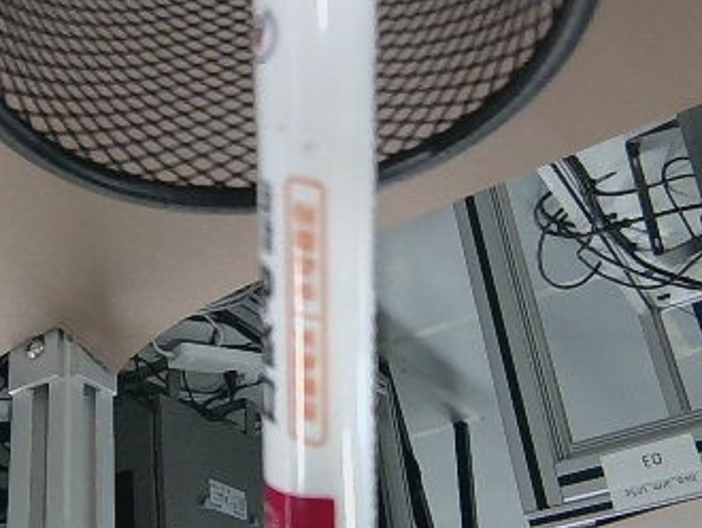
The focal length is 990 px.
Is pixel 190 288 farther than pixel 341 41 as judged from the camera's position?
Yes

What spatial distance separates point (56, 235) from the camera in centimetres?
33.3

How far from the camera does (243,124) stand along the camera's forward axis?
17.5 cm

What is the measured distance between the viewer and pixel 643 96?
319mm

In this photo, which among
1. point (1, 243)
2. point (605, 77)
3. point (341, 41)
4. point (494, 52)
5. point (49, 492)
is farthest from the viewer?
point (49, 492)

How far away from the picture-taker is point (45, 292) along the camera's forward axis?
36.2 cm

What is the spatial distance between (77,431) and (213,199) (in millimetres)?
230

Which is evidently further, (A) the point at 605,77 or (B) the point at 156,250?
(B) the point at 156,250

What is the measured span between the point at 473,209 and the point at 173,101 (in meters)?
0.922

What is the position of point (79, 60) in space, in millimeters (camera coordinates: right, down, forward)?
(-45, -34, 160)

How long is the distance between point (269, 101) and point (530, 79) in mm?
56

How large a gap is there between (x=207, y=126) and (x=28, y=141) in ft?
0.108

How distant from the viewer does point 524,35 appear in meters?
0.151

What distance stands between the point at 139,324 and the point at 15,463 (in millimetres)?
72

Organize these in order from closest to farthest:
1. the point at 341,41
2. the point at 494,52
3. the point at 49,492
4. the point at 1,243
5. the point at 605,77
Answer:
the point at 341,41
the point at 494,52
the point at 605,77
the point at 1,243
the point at 49,492

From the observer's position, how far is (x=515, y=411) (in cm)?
96.5

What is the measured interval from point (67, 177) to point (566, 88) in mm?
192

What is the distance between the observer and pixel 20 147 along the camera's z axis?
0.496 feet

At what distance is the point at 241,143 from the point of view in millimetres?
174

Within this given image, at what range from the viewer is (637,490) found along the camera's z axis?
34.86 inches

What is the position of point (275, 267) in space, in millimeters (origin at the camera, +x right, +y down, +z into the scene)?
(-9, 0, 114)

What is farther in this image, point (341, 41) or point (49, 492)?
point (49, 492)

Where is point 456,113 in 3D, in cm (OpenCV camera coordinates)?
(1.7, -2.4, 16.3)
